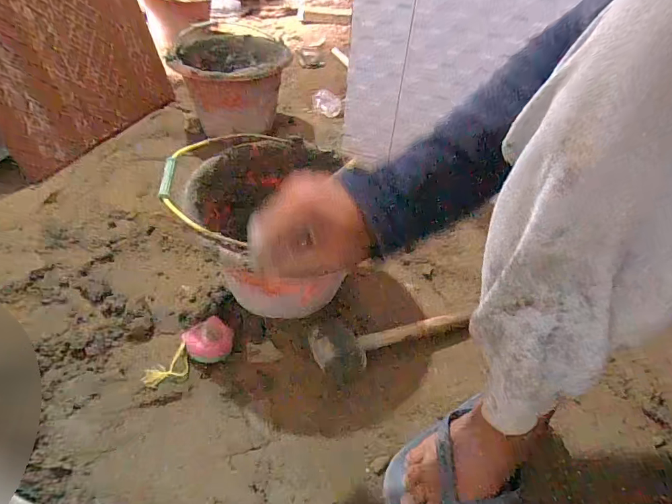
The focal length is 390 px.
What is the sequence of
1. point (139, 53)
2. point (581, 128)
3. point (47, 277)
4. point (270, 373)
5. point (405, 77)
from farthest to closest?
1. point (139, 53)
2. point (405, 77)
3. point (47, 277)
4. point (270, 373)
5. point (581, 128)

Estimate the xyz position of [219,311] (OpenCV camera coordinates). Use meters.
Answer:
(-0.188, 0.095, 0.618)

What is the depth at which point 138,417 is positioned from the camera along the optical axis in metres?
0.49

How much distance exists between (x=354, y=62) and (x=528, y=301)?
66.7 centimetres

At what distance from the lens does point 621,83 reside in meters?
0.15

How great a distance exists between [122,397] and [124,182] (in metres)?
0.54

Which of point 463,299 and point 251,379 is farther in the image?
point 463,299

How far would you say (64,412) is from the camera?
47.7cm

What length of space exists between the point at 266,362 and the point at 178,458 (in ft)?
0.52

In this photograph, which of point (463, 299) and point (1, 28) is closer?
point (463, 299)

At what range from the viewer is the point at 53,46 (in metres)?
0.86

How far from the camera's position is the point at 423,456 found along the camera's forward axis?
0.46 metres

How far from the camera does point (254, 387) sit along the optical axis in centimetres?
53.1

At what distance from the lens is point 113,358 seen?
55.0 cm

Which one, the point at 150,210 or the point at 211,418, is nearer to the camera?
the point at 211,418

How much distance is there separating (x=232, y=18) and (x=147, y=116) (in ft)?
3.35

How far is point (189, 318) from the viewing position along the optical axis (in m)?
0.61

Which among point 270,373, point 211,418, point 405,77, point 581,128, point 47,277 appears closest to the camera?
point 581,128

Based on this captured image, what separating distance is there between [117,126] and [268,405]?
90.6 cm

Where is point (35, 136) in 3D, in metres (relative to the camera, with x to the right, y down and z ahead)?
(-0.668, -0.256, 0.843)

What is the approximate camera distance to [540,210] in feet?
0.63

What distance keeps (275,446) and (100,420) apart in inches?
8.72

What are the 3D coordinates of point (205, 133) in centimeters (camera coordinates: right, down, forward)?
(-36.3, -32.9, 106.8)
